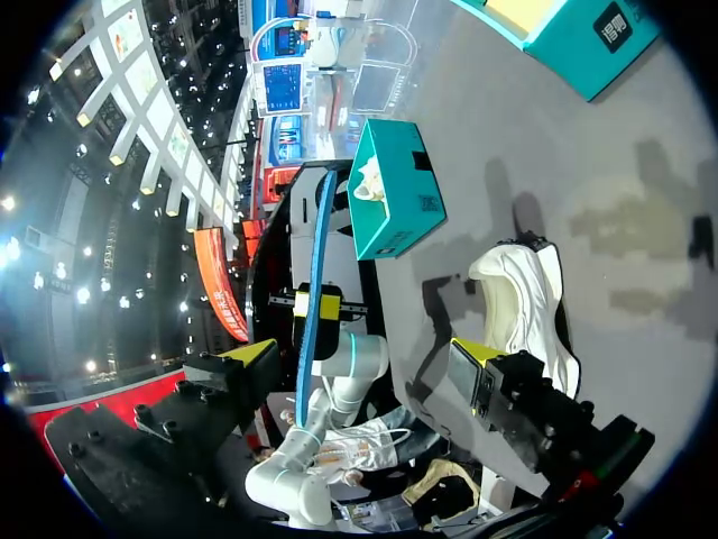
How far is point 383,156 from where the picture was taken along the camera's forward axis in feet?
1.69

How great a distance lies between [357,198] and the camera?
884 millimetres

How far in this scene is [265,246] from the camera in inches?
104.36

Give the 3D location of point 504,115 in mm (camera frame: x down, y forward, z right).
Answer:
(-233, 287, 229)

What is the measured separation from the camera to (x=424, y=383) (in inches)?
26.79

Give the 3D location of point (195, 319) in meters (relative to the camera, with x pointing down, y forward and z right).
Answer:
(1.765, 5.451, -4.840)

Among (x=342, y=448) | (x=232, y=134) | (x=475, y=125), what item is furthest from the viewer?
(x=232, y=134)

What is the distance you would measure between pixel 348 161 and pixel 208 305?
5654mm

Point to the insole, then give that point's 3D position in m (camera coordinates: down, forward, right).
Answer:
(315,282), at (0.021, 0.204, -0.042)

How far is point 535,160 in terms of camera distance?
25.5 cm

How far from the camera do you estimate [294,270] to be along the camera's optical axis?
265.8 cm

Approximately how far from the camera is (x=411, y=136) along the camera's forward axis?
0.56 m

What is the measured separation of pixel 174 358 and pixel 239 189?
5.57m

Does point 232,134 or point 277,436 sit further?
point 232,134

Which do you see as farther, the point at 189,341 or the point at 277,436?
the point at 189,341

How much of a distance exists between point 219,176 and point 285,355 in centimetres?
671.3

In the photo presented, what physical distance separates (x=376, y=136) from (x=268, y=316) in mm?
2550

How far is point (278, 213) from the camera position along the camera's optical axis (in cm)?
277.2
